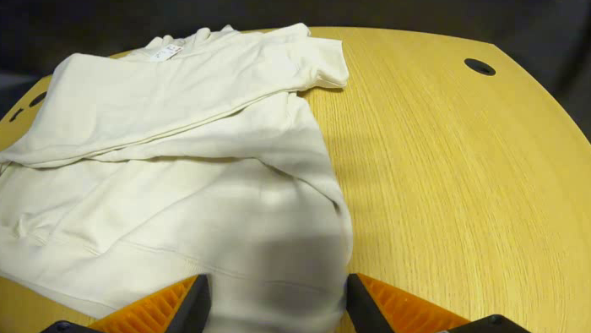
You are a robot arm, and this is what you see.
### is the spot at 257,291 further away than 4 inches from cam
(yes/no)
yes

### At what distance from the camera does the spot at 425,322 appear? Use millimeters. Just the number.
86

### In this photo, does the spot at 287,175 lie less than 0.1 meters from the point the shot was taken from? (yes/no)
no

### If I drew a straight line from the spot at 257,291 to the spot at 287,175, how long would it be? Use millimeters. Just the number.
97

